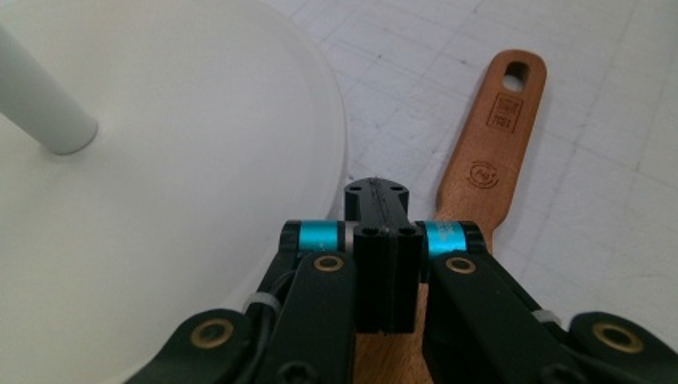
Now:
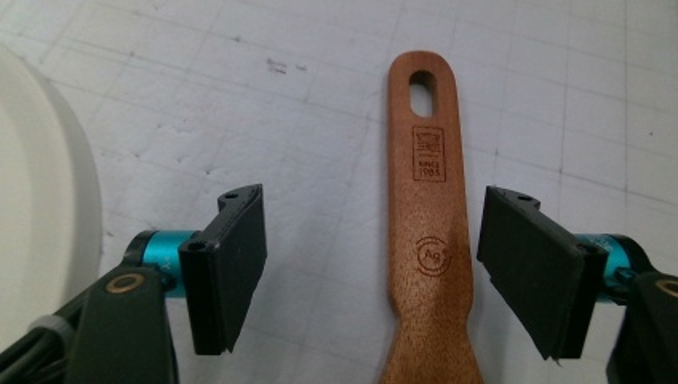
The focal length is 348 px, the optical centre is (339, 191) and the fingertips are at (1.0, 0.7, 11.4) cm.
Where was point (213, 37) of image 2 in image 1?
[444, 56]
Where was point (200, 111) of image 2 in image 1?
[430, 106]
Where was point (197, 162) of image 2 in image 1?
[425, 143]
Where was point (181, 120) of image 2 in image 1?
[414, 110]
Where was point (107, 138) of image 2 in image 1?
[356, 109]
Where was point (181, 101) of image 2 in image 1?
[415, 96]
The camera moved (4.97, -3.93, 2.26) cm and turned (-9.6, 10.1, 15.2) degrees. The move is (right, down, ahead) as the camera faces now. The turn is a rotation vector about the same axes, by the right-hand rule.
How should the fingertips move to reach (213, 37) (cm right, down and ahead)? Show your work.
In image 1: (444, 56)
Lens distortion: small
With the camera's turn undone = (444, 56) rotated by (9.6, -10.1, -15.2) degrees = (338, -28)
Disparity in x = 338 - 213 = 125 px
Pixels from centre = 338 - 339 = -1 px
Depth = (focal length * move right - pixels from centre * move ahead) / disparity = (348 * 4.97 - (-1) * 2.26) / 125 = (1729.56 - (-2.26)) / 125 = 1731.82 / 125 = 13.9 cm
Right of the camera = (x - centre x) * depth / focal length = (213 - 339) * 13.9 / 348 = -5.0 cm
Down from the camera = (y - centre y) * depth / focal length = (37 - 191) * 13.9 / 348 = -6.2 cm
From the fingertips = (right, down, depth) - fingertips = (-5.0, -6.2, 13.9) - (1.0, 0.7, 11.4) = (-6.0, -6.9, 2.5) cm
Between the fingers? no
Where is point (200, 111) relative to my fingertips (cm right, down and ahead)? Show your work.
In image 1: (430, 106)
Lens distortion: small
With the camera's turn undone = (430, 106) rotated by (9.6, -10.1, -15.2) degrees = (337, 30)
Disparity in x = 337 - 200 = 137 px
Pixels from centre = 337 - 339 = -2 px
Depth = (focal length * move right - pixels from centre * move ahead) / disparity = (348 * 4.97 - (-2) * 2.26) / 137 = (1729.56 - (-4.52)) / 137 = 1734.08 / 137 = 12.7 cm
Right of the camera = (x - centre x) * depth / focal length = (200 - 339) * 12.7 / 348 = -5.1 cm
Down from the camera = (y - centre y) * depth / focal length = (111 - 191) * 12.7 / 348 = -2.9 cm
From the fingertips = (right, down, depth) - fingertips = (-5.1, -2.9, 12.7) - (1.0, 0.7, 11.4) = (-6.1, -3.6, 1.3) cm
Between the fingers? no
